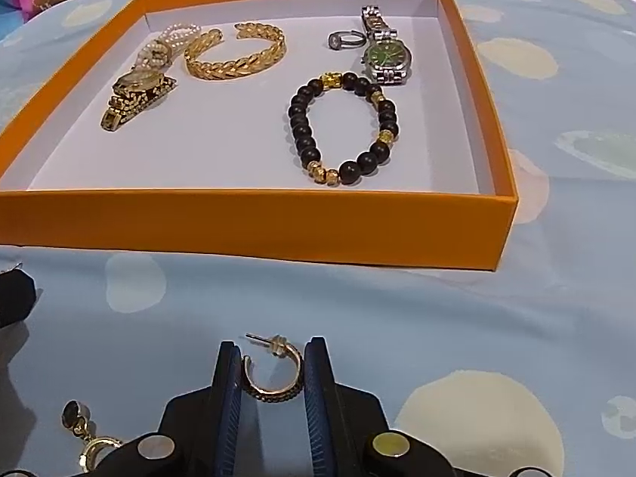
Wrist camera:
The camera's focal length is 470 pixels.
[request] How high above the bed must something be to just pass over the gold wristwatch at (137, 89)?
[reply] 1.6 centimeters
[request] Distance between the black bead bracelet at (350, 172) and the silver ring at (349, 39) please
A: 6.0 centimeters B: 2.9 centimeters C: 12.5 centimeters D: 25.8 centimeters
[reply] C
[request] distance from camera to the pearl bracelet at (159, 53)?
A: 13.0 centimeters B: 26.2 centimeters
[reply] B
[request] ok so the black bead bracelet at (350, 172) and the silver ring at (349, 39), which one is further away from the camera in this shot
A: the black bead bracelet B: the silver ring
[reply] B
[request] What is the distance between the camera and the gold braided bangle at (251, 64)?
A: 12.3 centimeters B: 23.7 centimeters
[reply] B
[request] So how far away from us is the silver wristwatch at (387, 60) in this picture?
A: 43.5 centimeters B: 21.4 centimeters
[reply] B
